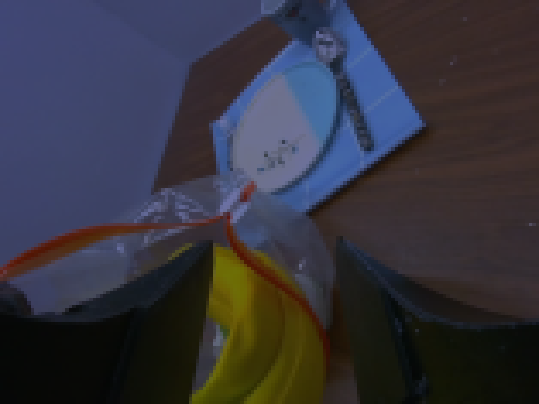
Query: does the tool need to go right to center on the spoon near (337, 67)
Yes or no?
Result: Yes.
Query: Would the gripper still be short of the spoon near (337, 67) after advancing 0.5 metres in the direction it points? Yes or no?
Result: No.
